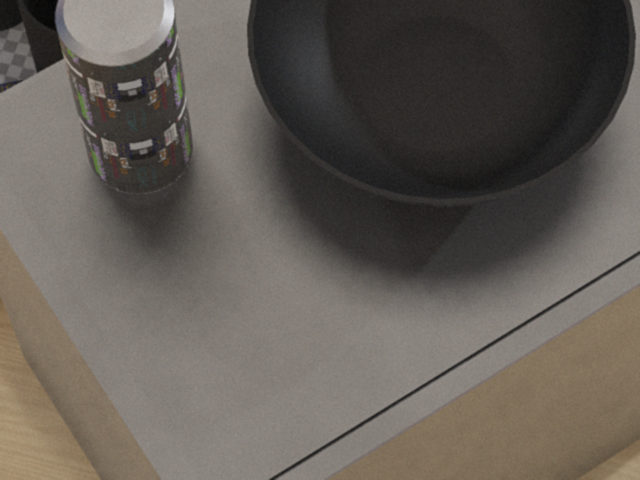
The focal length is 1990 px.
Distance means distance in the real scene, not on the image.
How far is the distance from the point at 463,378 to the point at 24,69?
53.7 cm

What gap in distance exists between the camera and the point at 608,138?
1004 millimetres

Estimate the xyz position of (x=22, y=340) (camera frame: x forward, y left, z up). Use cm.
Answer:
(122.1, 18.3, -6.2)

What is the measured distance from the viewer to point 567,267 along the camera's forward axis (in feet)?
3.195

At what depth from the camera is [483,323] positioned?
96.1 cm

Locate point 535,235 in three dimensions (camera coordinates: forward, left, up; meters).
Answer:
(0.981, -0.106, 0.002)

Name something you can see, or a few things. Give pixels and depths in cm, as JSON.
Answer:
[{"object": "can", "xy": [128, 90], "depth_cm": 89.6}]

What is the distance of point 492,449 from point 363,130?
0.624ft

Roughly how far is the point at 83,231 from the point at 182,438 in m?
0.121

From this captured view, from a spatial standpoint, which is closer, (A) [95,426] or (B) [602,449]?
(A) [95,426]

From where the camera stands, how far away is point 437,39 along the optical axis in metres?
1.026

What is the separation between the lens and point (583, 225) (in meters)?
0.984

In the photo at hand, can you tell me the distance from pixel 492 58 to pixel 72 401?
0.316m

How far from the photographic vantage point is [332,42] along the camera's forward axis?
1019mm

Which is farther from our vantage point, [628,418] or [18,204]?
[628,418]

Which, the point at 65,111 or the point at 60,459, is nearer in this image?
the point at 65,111

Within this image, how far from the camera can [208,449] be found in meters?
0.935

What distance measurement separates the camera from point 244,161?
100.1cm
